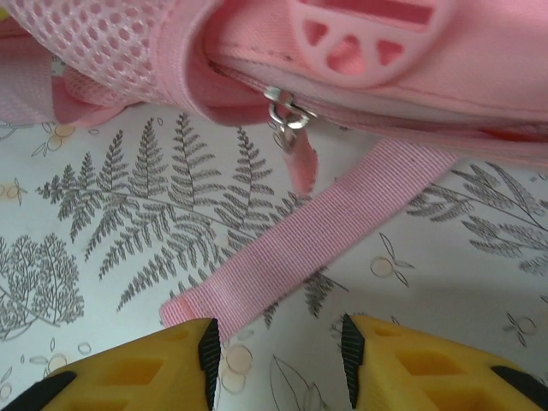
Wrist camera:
Measured sideways from the fingers, the position of the pink strap is sixteen millimetres to the right.
In the end effector's frame, the backpack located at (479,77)'s up/down displacement from the approach line is sixty-seven millimetres up.
Measured left/right from the fingertips, the backpack sits forty-two millimetres to the right.
In the pointing direction, the distance still to close between the jaws and the pink strap is fifty-one millimetres.
Along the gripper's pointing direction, the backpack lies ahead of the fingertips by five millimetres.
